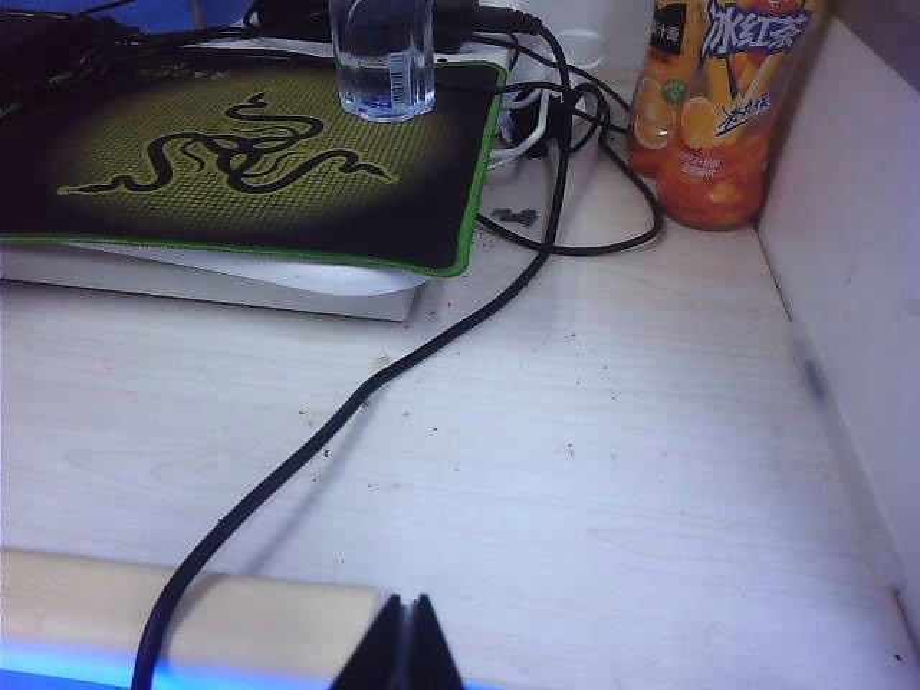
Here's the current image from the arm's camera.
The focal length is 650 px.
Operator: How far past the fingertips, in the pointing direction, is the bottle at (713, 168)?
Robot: 13.2 inches.
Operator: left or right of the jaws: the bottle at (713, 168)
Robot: Right.
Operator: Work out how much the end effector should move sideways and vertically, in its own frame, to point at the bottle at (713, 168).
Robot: 5.9 inches to the right and 1.4 inches down.
